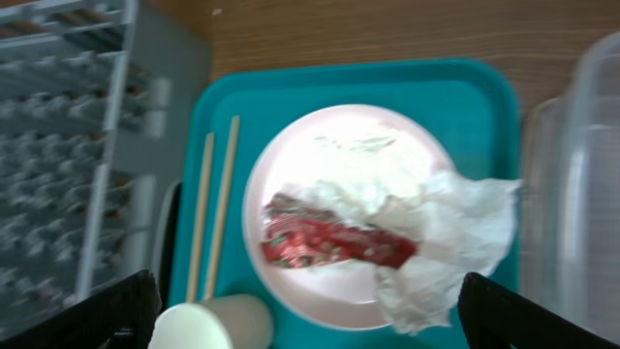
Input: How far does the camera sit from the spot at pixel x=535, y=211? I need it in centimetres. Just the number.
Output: 23.2
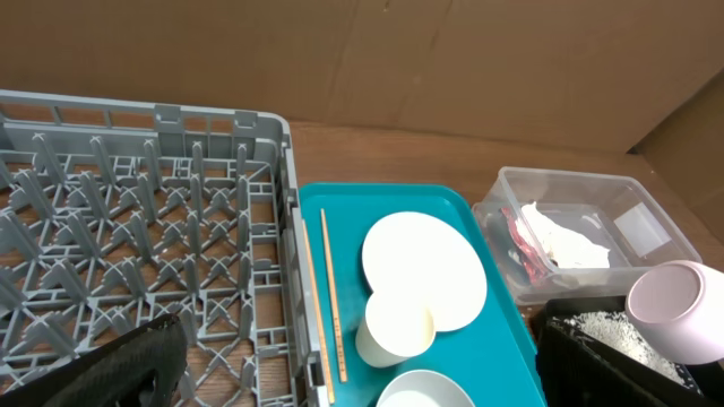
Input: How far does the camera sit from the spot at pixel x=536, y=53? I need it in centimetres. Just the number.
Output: 64.9
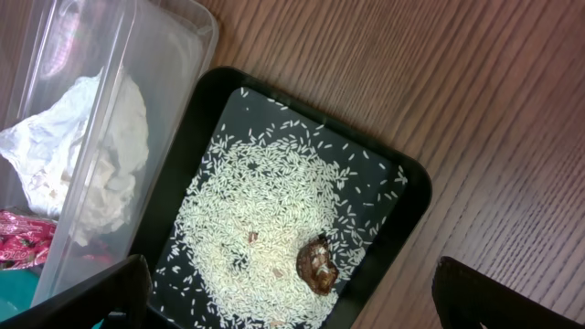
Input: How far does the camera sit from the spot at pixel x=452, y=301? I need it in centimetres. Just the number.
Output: 8.4
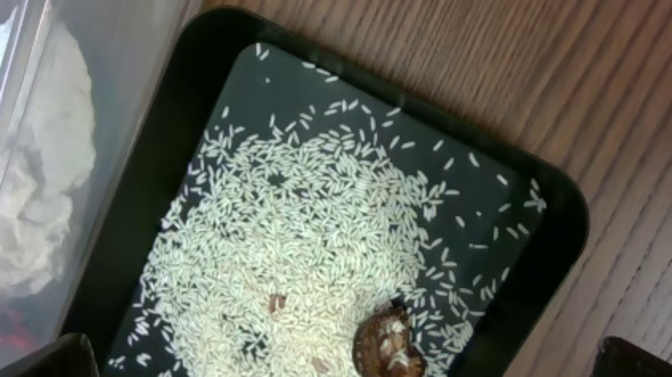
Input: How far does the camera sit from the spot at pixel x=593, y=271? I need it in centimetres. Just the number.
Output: 23.4
